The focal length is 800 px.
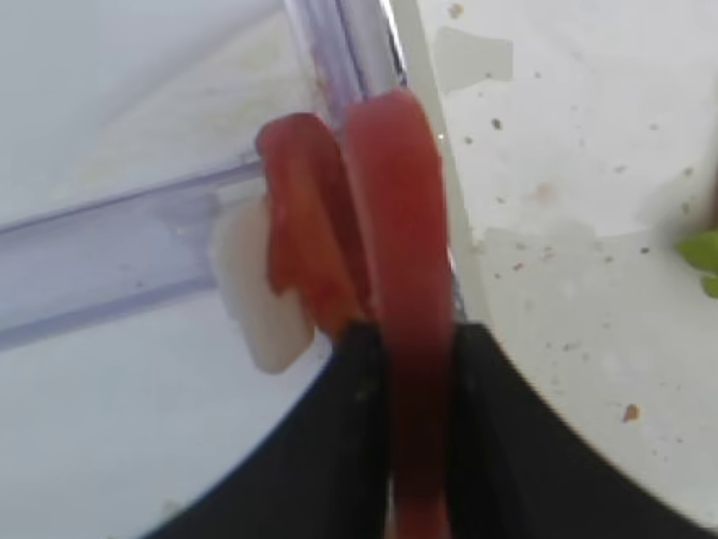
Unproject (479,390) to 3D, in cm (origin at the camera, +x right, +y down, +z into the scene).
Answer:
(1.4, 1.4, 9.5)

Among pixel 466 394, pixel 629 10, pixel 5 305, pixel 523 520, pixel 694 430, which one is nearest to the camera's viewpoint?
pixel 523 520

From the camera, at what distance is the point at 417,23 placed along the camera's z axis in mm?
205

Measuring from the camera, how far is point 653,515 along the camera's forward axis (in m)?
0.07

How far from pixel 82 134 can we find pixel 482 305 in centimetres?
12.3

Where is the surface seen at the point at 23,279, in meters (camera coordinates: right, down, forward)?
(-0.094, 0.002, 0.234)

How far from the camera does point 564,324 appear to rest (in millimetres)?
244

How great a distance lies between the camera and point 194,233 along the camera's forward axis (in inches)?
9.03

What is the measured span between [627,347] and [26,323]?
17.9cm

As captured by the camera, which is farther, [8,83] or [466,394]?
[8,83]

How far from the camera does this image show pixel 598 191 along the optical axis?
22.6 cm

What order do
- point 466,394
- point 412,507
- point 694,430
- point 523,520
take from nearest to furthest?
point 523,520 < point 466,394 < point 412,507 < point 694,430

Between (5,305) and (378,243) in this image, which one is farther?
(5,305)

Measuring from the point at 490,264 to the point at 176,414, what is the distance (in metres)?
0.11

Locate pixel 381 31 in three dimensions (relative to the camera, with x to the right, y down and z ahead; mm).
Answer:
(6, -63, 206)

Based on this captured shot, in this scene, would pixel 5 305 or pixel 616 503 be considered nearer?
pixel 616 503

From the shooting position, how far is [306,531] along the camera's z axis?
6.8 centimetres

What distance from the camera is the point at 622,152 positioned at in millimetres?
221

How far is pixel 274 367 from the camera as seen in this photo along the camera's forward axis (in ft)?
0.61

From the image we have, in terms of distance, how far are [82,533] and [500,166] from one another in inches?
6.93

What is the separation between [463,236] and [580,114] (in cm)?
4.8

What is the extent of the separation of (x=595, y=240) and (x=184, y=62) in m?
0.13

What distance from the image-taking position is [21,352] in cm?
24.3
